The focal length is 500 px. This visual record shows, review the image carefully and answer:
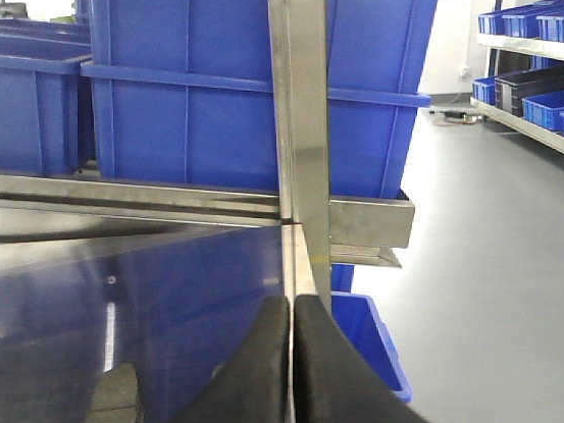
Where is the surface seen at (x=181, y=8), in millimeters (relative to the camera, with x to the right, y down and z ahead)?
(-128, -258, 643)

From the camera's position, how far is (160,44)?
2.166ft

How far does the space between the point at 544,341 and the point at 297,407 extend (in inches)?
72.76

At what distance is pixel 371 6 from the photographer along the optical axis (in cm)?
65.2

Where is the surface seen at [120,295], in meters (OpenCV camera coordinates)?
(-0.160, 0.083, 0.506)

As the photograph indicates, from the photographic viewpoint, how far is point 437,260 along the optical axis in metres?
2.228

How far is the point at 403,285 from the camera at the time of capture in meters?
2.038

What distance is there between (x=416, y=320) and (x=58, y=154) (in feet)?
4.719

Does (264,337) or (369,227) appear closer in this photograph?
(264,337)

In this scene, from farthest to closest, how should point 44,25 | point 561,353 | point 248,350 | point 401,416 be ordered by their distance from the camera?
point 561,353 > point 44,25 > point 248,350 > point 401,416

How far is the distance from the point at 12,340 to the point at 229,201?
327mm

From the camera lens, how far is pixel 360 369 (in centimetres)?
8.6

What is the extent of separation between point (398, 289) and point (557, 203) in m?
1.352

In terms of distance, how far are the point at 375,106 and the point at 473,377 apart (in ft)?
3.780

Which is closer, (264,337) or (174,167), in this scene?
(264,337)

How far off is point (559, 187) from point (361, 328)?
230.8 centimetres

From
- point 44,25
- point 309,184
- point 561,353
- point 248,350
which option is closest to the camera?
point 248,350

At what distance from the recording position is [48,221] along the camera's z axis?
0.652 metres

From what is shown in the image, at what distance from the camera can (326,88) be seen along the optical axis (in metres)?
0.591

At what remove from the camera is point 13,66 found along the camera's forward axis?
648mm

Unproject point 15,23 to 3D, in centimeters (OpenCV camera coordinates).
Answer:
(-58.4, -41.3, 112.2)

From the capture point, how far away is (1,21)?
1087 mm
